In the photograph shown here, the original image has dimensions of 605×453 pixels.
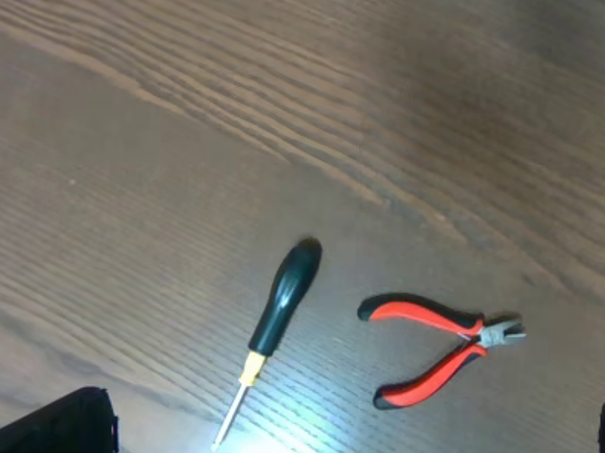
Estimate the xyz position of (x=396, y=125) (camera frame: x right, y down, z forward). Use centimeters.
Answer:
(6.7, -7.1, 34.8)

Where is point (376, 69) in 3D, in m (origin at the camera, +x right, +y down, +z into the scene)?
(0.054, -0.113, 0.355)

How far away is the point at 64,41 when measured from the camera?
401mm

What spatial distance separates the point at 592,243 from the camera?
1.032 ft

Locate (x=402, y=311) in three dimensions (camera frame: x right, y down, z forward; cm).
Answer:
(6.7, 5.7, 32.5)

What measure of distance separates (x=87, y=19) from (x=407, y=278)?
12.17 inches

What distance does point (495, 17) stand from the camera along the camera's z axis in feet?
1.13

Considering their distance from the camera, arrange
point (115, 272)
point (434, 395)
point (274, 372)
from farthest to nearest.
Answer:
1. point (115, 272)
2. point (274, 372)
3. point (434, 395)

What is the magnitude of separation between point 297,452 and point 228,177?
198mm

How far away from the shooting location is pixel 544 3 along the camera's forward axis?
0.34m

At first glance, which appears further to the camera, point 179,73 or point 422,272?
point 179,73

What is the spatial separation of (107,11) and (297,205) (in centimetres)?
21.0

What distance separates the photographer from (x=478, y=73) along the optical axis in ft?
1.12

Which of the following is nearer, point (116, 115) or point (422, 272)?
point (422, 272)

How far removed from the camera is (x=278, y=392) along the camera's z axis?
0.34 metres

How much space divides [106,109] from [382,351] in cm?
26.9

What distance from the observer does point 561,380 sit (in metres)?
0.31

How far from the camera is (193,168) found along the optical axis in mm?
371

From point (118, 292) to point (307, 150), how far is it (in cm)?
17.0

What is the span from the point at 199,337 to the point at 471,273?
0.20m

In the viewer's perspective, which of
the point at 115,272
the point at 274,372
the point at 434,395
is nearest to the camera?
the point at 434,395

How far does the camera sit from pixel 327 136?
356mm

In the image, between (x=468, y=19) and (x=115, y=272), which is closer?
(x=468, y=19)
